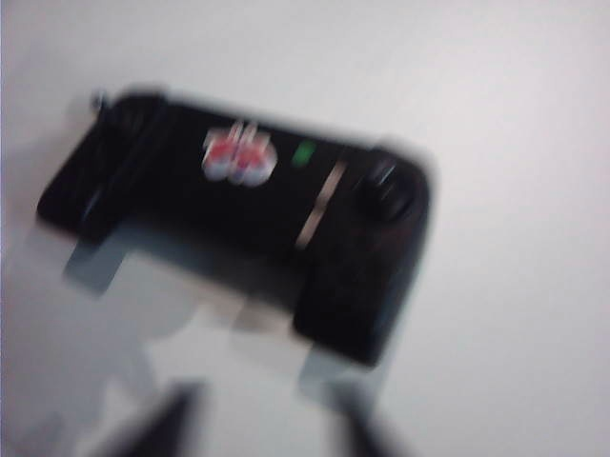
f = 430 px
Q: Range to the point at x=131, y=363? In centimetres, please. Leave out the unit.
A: 25.0
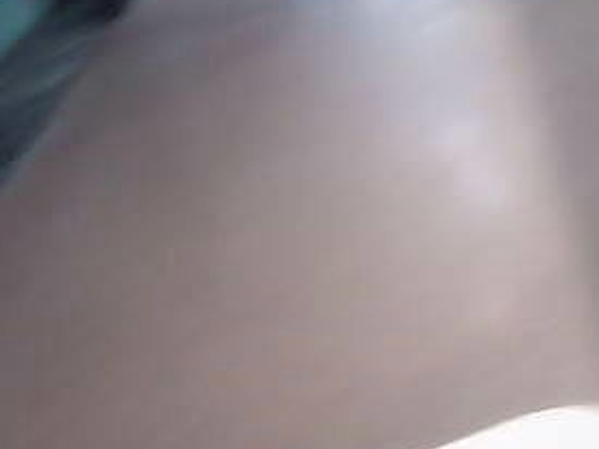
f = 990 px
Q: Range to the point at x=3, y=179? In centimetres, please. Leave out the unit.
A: 294.5
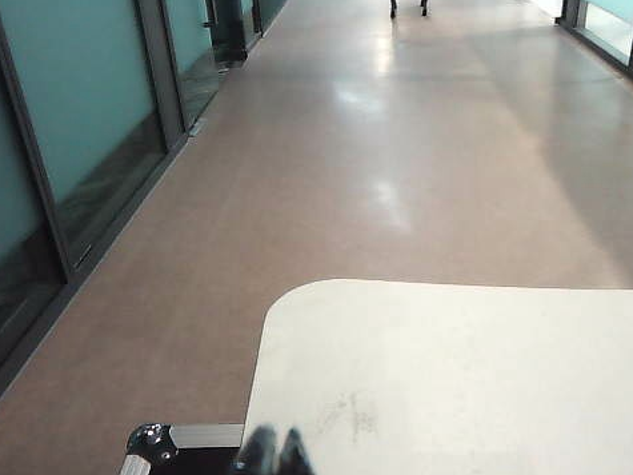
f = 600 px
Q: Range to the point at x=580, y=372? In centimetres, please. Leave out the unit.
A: 34.0
